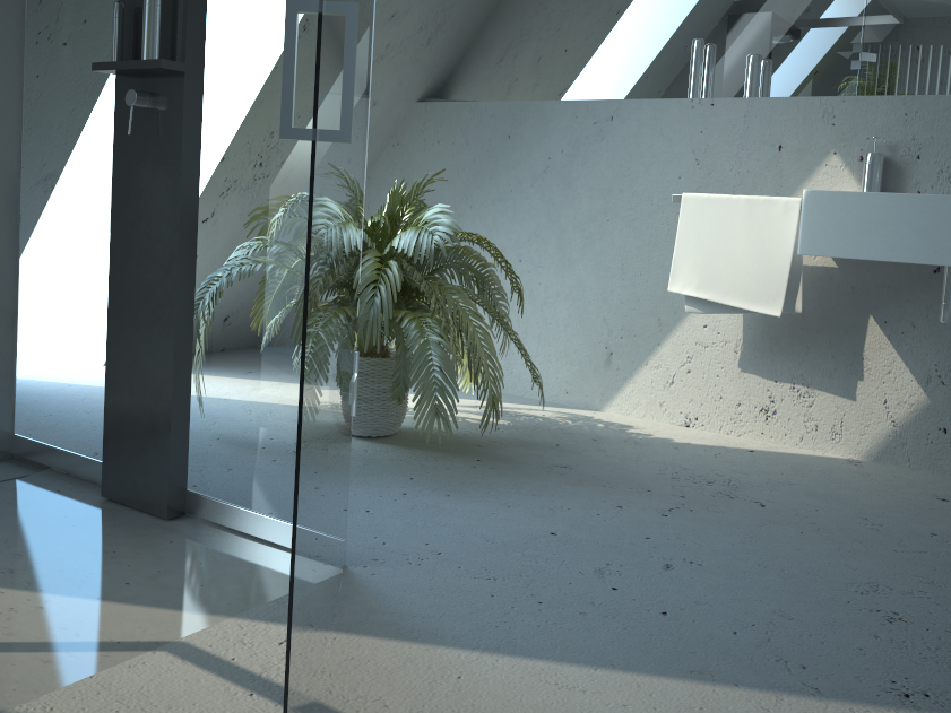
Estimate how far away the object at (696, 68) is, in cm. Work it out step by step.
Opposite edges: (698, 37), (693, 98)
Physical size: about 22.8 cm
Size in pixels = sqrt((698 - 693)^2 + (98 - 37)^2) = 61 px
Focal length: about 1000 px
Depth = focal length * physical size / size in pixels = 1000 * 22.8 / 61 = 373.8 cm
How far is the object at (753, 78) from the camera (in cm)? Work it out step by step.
Opposite edges: (755, 54), (755, 97)
Physical size: about 15.6 cm
Size in pixels = 97 - 54 = 43 px
Depth = focal length * physical size / size in pixels = 1000 * 15.6 / 43 = 362.8 cm
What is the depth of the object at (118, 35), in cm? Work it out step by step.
Opposite edges: (119, 2), (117, 61)
Physical size: about 14.2 cm
Size in pixels = sqrt((119 - 117)^2 + (61 - 2)^2) = 59 px
Depth = focal length * physical size / size in pixels = 1000 * 14.2 / 59 = 240.7 cm
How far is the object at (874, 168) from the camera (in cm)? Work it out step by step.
Opposite edges: (875, 136), (872, 192)
Physical size: about 18.4 cm
Size in pixels = sqrt((875 - 872)^2 + (192 - 136)^2) = 56 px
Depth = focal length * physical size / size in pixels = 1000 * 18.4 / 56 = 328.6 cm
